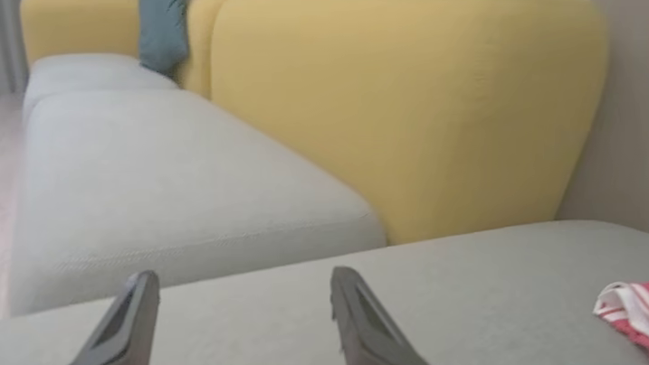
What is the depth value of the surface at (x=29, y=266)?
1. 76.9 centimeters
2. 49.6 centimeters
2
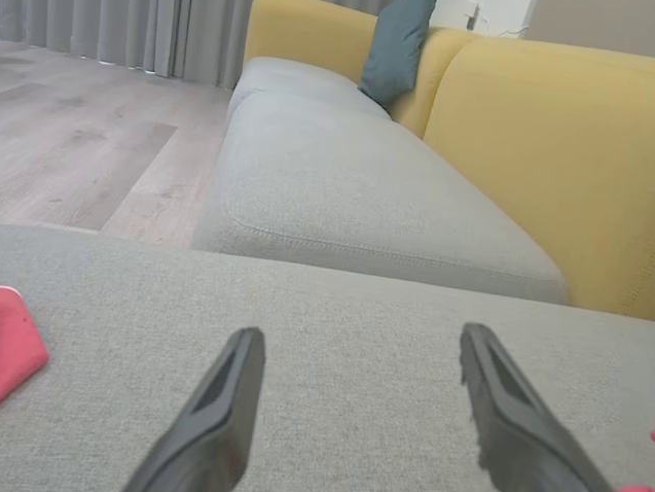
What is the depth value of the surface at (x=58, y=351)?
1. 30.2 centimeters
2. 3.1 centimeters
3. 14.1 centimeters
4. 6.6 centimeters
1
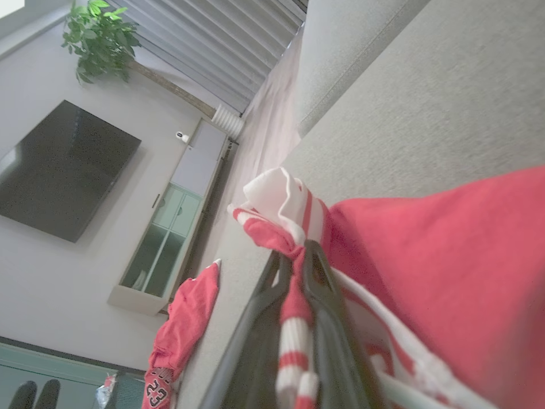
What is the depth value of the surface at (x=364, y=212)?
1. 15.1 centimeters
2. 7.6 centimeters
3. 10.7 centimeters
1
